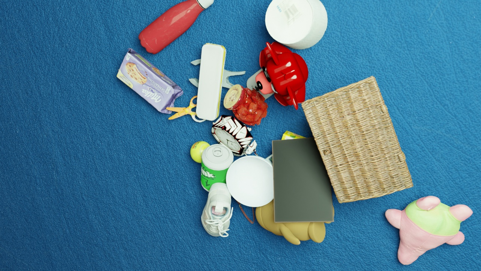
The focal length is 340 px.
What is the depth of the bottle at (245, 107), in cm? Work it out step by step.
Endpoints: (229, 89), (265, 116)
True size ≈ 12.1 cm
Size in the image = √((265 − 229)² + (116 − 89)²) = 45 px
Distance = focal length × true size ÷ size in the image = 340 × 12.1 ÷ 45 = 91.4 cm
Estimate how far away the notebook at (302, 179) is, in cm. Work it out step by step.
Endpoints: (301, 138), (301, 222)
True size ≈ 20.9 cm
Size in the image = 222 − 138 = 84 px
Distance = focal length × true size ÷ size in the image = 340 × 20.9 ÷ 84 = 84.6 cm
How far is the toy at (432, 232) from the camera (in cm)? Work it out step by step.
Endpoints: (399, 236), (472, 211)
True size ≈ 19.5 cm
Size in the image = √((472 − 399)² + (236 − 211)²) = 77 px
Distance = focal length × true size ÷ size in the image = 340 × 19.5 ÷ 77 = 86.1 cm
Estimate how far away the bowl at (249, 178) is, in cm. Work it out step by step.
Endpoints: (249, 155), (249, 206)
True size ≈ 14.1 cm
Size in the image = 206 − 155 = 51 px
Distance = focal length × true size ÷ size in the image = 340 × 14.1 ÷ 51 = 94.0 cm
